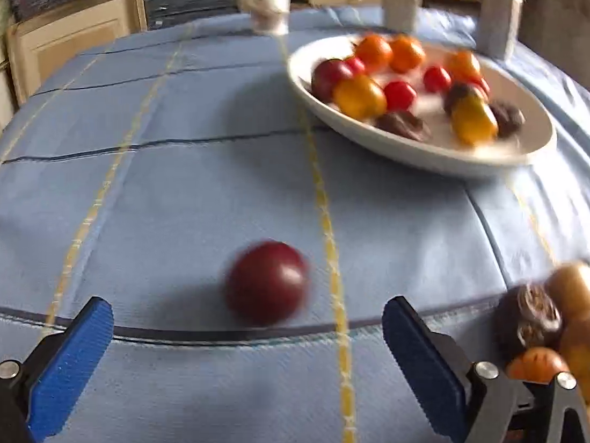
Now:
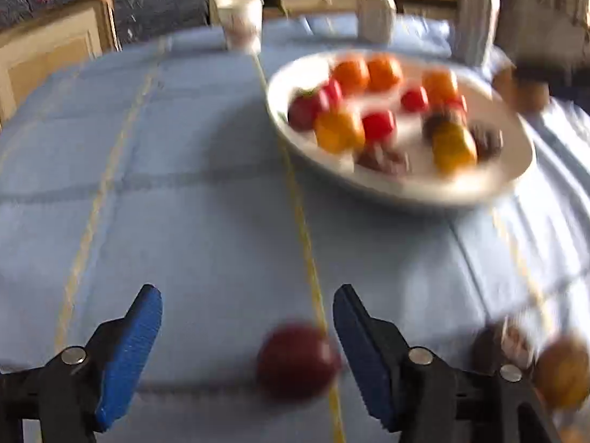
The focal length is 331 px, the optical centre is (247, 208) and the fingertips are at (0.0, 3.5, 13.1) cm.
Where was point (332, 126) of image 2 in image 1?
[354, 94]
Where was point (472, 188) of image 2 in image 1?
[492, 156]
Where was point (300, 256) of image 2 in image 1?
[316, 212]
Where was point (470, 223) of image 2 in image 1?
[490, 193]
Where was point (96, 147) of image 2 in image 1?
[119, 112]
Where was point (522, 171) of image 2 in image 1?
[542, 145]
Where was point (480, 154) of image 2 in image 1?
[500, 127]
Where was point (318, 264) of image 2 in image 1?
[333, 219]
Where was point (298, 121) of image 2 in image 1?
[320, 90]
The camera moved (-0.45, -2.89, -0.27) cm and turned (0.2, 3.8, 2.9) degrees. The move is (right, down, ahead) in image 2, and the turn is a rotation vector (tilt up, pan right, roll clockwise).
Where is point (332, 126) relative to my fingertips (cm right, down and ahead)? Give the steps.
Same point in image 1: (354, 94)
Lens distortion: too large to triangulate
Depth ≈ 23.3 cm
Right of the camera ≈ 6.3 cm
Down from the camera ≈ -6.1 cm
From the fingertips = (right, down, depth) − fingertips = (6.3, -6.1, 23.3) − (0.0, 3.5, 13.1) = (6.3, -9.6, 10.2) cm
Is that point where the fingertips would close? no
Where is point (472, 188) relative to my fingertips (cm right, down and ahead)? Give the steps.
Same point in image 1: (492, 156)
Lens distortion: too large to triangulate
Depth ≈ 21.6 cm
Right of the camera ≈ 17.7 cm
Down from the camera ≈ -1.6 cm
From the fingertips = (right, down, depth) − fingertips = (17.7, -1.6, 21.6) − (0.0, 3.5, 13.1) = (17.7, -5.1, 8.5) cm
Is that point where the fingertips would close? no
